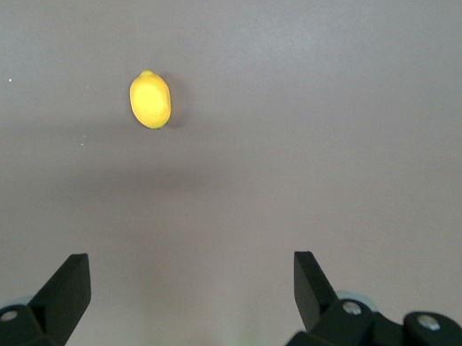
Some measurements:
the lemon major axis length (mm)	86
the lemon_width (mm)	59
